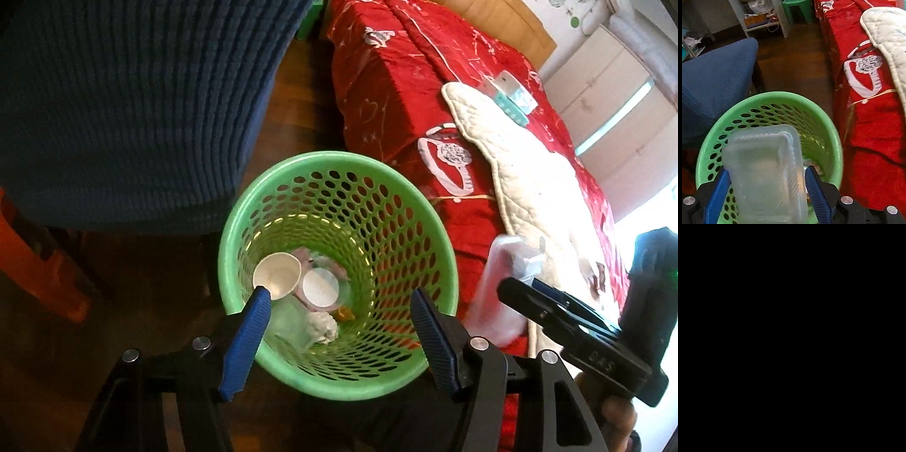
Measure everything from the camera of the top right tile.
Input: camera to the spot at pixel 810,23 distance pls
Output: About 150 cm
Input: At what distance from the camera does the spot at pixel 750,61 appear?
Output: About 49 cm
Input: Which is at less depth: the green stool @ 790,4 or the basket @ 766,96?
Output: The basket
